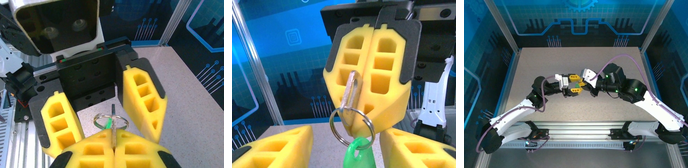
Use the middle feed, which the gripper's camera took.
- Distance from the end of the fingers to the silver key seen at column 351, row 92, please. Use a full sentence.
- The Euclidean distance from the gripper fingertips to the silver key seen at column 351, row 92 is 1.7 inches.
